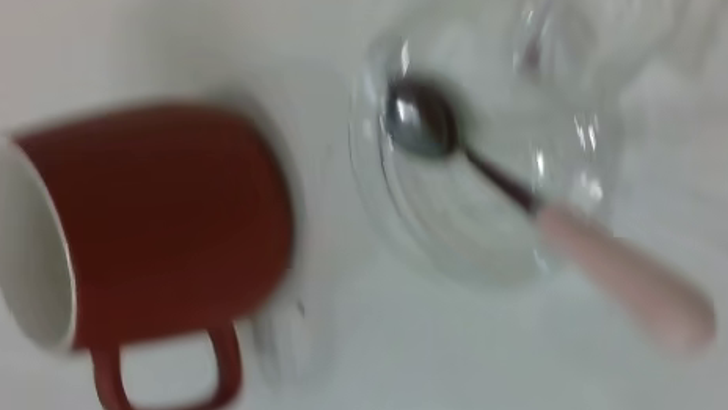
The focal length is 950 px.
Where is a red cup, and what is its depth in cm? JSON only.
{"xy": [138, 225], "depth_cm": 31.4}
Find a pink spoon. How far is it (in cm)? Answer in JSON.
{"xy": [407, 115], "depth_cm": 30.1}
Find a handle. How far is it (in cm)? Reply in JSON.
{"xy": [115, 399], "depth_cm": 35.0}
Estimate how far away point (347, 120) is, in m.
0.33
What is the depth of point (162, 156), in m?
0.33
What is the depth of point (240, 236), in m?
0.34
